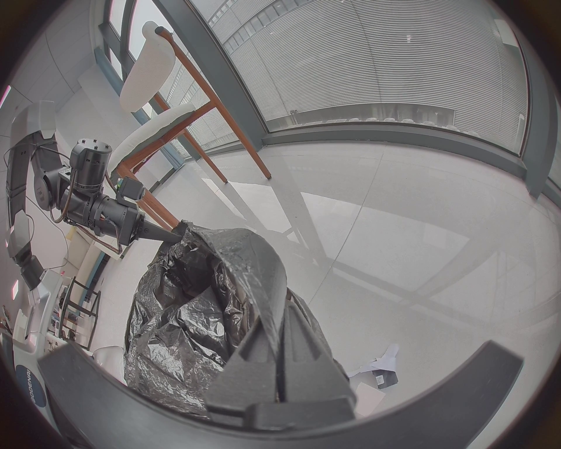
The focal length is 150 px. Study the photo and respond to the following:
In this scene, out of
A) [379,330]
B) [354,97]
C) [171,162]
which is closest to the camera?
[379,330]

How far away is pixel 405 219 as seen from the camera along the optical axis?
1.006 ft

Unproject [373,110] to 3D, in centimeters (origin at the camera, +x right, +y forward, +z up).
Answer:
(42.7, 50.5, 51.2)

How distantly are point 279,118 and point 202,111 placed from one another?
0.590m

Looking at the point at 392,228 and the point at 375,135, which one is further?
the point at 375,135

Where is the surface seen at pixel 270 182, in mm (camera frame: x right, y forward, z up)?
(-38, 662, 190)

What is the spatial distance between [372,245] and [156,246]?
120.7 centimetres

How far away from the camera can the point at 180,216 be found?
925 mm

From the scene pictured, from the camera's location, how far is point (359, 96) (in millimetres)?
490

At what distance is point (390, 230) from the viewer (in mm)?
311

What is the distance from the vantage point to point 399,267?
25.7 centimetres

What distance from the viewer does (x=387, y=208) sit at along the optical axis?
34.8 cm

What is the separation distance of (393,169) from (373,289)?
1.316 feet

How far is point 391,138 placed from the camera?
48.2 centimetres

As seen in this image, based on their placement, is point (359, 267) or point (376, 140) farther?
point (376, 140)

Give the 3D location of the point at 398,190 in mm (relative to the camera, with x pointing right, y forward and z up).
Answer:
(347, 360, 99)

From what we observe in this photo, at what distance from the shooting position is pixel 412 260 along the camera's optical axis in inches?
9.87

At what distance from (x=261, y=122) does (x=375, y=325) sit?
3.874 feet

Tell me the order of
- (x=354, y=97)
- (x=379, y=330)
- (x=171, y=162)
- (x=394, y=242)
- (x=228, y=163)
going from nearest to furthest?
(x=379, y=330) → (x=394, y=242) → (x=354, y=97) → (x=228, y=163) → (x=171, y=162)

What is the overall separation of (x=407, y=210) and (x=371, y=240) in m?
0.135

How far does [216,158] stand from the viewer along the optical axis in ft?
4.815

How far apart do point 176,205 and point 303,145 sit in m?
1.110

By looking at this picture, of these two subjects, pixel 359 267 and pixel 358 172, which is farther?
pixel 358 172
